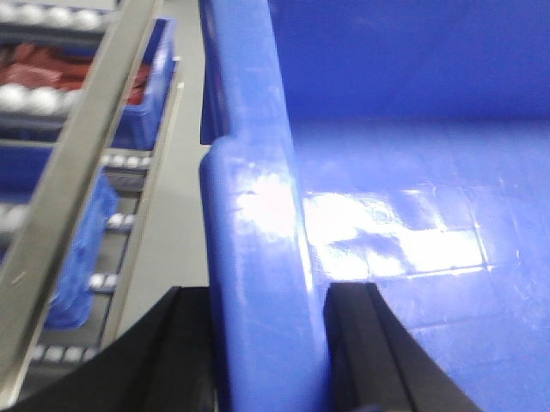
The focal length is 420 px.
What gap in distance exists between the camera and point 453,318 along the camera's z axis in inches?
10.94

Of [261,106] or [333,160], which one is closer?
[261,106]

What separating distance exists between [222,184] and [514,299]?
28.2cm

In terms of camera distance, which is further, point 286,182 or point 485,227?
point 485,227

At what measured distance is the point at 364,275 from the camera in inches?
10.47

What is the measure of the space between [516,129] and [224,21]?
0.327 m

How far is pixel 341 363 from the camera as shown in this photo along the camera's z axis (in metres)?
0.080

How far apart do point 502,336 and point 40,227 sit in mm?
355

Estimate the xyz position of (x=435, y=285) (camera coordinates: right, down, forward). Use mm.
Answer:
(111, 63, 278)

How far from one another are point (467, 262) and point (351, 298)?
0.781ft

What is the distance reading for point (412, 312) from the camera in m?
0.265

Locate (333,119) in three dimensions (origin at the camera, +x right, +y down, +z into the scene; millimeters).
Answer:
(51, -50, 310)

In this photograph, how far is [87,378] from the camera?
0.069 meters

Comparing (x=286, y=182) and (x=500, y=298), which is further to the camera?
(x=500, y=298)

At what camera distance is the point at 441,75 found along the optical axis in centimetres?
29.3

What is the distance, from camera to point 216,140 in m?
0.108

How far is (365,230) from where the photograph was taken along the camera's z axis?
0.285m
